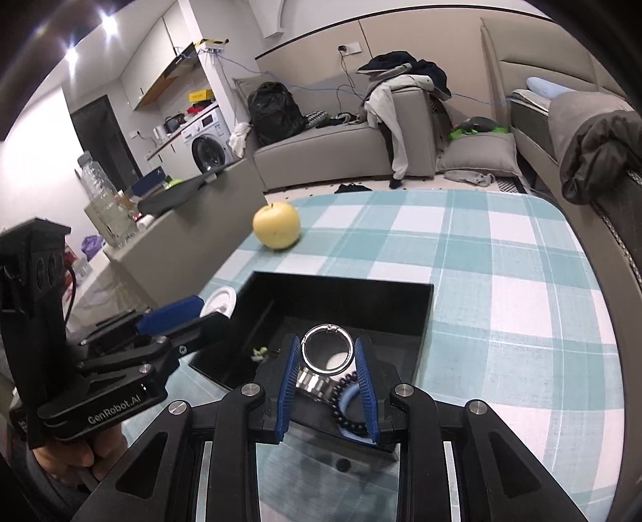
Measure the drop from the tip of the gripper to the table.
94 mm.
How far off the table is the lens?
203 mm.
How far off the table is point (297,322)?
0 mm.
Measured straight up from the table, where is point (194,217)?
93 mm.
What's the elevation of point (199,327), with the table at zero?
118 mm.
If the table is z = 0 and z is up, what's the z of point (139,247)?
120 mm.
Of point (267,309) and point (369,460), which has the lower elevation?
Point (369,460).
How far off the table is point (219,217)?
59 mm.
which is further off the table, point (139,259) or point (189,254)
Point (139,259).
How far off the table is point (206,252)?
21 mm.
